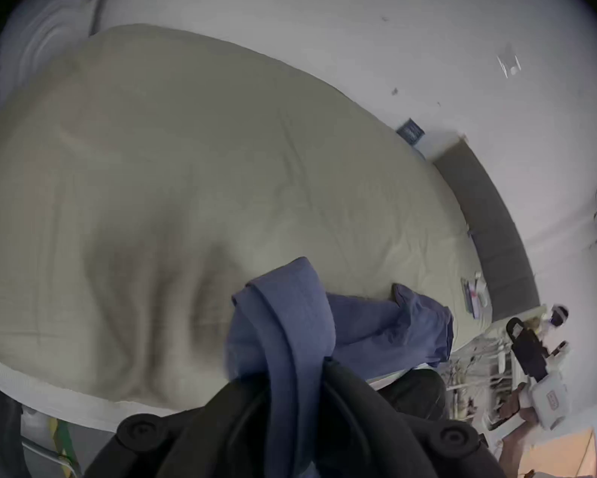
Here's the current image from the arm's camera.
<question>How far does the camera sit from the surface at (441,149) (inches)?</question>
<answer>45.0 in</answer>
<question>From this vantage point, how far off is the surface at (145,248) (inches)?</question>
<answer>8.2 in</answer>
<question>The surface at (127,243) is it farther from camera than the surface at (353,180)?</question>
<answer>no</answer>
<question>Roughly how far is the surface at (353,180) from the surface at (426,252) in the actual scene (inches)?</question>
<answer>11.5 in</answer>
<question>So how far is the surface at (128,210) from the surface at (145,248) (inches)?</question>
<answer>2.3 in</answer>
